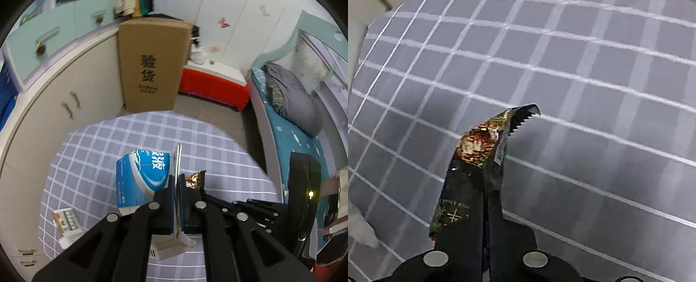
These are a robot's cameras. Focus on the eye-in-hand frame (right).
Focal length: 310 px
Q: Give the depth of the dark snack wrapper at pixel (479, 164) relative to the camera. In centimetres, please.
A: Close to 12.7 centimetres.
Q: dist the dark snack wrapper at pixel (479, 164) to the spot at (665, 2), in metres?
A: About 0.196 metres apart.
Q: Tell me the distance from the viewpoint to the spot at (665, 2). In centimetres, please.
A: 20.8 centimetres or so.
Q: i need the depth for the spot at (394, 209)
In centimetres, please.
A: It's roughly 22.4 centimetres from the lens.
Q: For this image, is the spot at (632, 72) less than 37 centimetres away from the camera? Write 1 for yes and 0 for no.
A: 1
